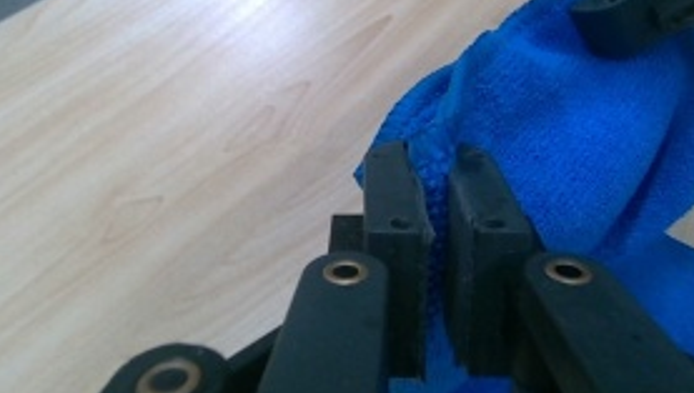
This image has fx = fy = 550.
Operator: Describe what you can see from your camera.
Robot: My dark gripper's jaws are in the foreground, pinching a bright blue, textured cloth. The cloth lies over a pale surface with a wood grain, which is mostly bare on the left. Another dark object, only partly in view, is at the top right by the cloth.
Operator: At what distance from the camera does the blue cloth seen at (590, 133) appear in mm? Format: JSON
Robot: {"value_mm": 123}
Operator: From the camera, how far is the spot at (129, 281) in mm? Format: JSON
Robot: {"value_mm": 240}
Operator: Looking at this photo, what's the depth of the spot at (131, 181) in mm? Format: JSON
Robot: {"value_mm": 269}
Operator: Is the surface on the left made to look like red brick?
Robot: No, it has a pale wood grain.
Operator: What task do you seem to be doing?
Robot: Handling or folding a cloth
